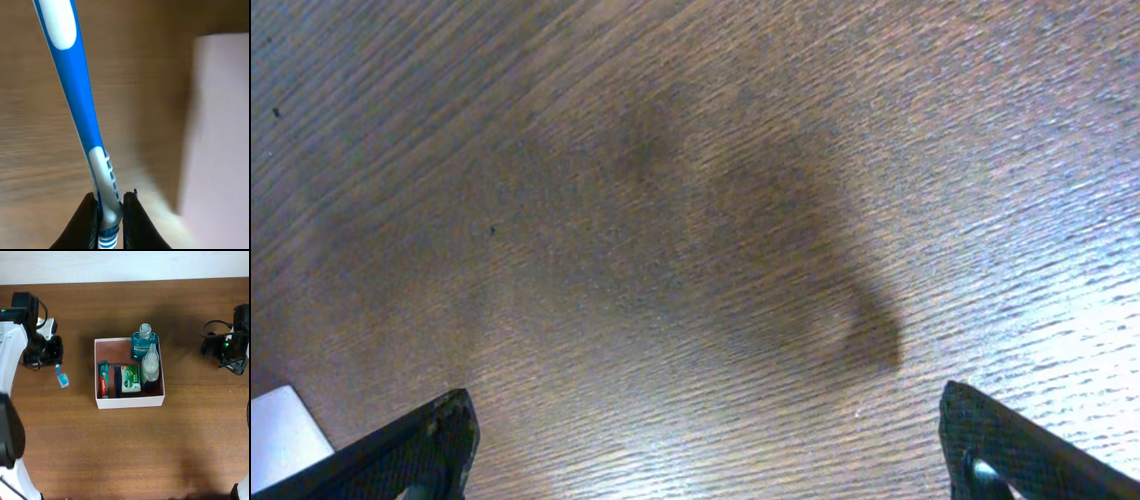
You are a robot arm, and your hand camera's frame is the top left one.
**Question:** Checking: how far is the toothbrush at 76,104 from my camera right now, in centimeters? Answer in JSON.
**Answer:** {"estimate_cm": 8}

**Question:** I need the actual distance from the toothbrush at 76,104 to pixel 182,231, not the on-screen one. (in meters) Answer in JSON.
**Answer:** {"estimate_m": 0.24}

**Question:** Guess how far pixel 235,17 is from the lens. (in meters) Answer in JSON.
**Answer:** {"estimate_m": 0.19}

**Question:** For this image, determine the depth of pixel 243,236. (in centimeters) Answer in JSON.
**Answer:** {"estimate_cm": 16}

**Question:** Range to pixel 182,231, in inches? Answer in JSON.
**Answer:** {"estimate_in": 10}

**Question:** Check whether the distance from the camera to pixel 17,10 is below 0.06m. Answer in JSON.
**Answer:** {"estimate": false}

